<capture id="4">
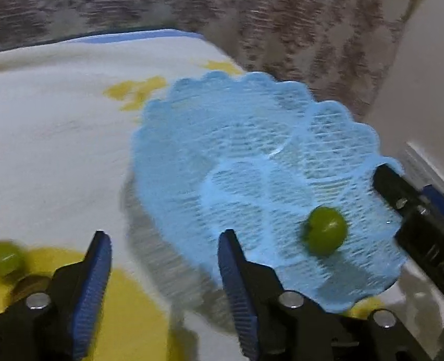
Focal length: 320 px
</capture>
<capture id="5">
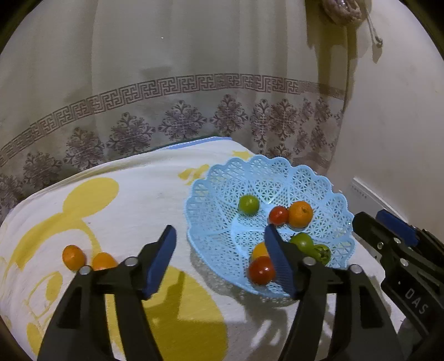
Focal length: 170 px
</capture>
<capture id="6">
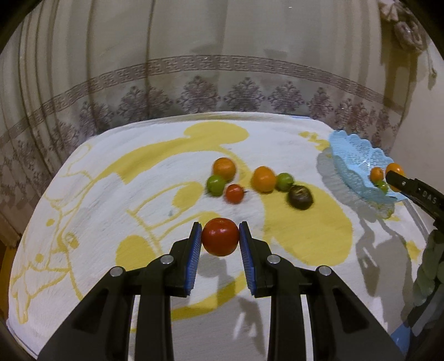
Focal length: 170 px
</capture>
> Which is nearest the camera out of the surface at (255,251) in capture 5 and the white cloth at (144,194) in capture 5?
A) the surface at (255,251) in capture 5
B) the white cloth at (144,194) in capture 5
A
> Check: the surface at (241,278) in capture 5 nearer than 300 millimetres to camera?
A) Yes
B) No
A
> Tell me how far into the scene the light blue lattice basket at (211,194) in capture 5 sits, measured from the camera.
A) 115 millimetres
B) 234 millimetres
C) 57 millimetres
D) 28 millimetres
B
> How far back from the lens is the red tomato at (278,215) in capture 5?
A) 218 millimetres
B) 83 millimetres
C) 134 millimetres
A
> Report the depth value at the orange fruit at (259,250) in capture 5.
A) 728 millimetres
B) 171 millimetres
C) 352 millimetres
B
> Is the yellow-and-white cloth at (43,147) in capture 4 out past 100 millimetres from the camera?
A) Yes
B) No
A
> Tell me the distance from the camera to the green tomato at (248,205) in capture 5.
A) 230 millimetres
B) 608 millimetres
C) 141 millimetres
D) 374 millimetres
A
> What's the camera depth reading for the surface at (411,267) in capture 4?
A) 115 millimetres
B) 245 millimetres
B
